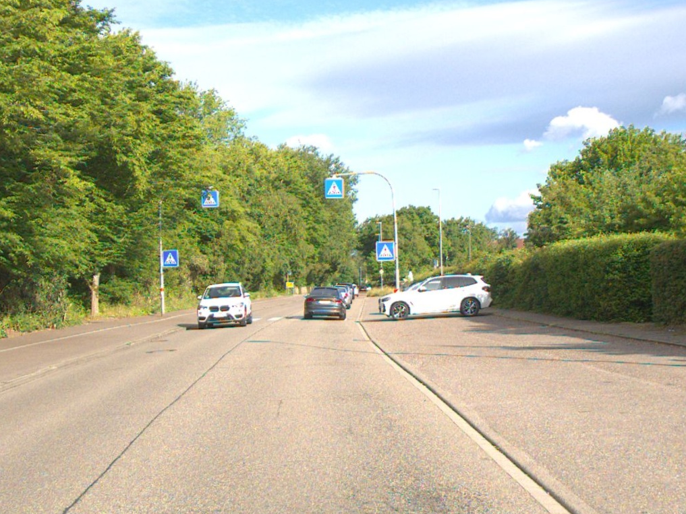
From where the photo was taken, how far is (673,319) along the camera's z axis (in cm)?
2704

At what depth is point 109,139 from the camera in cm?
4422

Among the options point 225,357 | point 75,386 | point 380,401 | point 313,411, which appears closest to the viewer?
point 313,411

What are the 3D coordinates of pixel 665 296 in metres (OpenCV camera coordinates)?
(8.08, 0.96, 27.56)

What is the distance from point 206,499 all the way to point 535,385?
785 centimetres

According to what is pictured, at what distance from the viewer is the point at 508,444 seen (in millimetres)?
9920

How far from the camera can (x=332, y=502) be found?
7421 millimetres

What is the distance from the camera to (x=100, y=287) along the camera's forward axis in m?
53.2

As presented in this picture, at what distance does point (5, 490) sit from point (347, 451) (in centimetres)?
292

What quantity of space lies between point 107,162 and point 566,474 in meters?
42.7

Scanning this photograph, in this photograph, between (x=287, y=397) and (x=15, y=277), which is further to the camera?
(x=15, y=277)

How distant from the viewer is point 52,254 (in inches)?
1391

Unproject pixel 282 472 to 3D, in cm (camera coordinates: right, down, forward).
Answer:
(-47, 160, 842)

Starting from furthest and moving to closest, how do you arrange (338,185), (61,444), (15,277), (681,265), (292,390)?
1. (338,185)
2. (15,277)
3. (681,265)
4. (292,390)
5. (61,444)

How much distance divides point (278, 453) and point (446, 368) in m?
8.53

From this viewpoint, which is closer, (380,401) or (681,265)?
(380,401)

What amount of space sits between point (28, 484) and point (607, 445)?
487cm

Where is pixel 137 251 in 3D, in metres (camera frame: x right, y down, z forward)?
(-10.62, -0.26, 55.83)

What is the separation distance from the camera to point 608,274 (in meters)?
31.0

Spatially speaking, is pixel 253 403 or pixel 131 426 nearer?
pixel 131 426

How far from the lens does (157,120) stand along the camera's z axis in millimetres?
48009

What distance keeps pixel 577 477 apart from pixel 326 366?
36.9ft

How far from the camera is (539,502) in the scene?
7.35 metres
